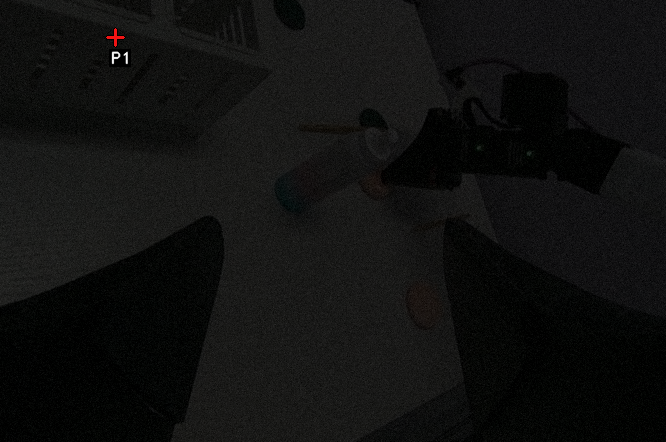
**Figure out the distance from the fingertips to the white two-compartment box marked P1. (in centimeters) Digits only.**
24.9

